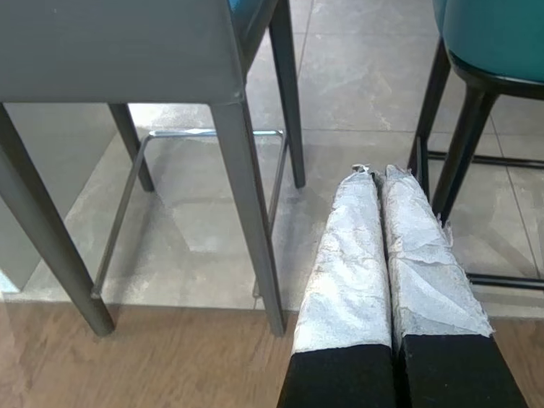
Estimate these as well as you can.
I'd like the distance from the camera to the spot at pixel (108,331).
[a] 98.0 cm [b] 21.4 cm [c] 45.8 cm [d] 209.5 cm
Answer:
[a] 98.0 cm
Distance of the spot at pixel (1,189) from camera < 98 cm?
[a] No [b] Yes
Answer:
[b] Yes
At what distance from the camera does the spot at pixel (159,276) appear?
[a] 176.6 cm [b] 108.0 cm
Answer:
[b] 108.0 cm
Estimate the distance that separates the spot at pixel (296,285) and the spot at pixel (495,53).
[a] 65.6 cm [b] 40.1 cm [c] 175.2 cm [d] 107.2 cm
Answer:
[a] 65.6 cm
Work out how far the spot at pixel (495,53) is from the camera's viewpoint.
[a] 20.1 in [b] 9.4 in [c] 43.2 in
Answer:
[a] 20.1 in
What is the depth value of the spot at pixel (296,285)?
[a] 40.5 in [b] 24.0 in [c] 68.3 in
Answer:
[a] 40.5 in
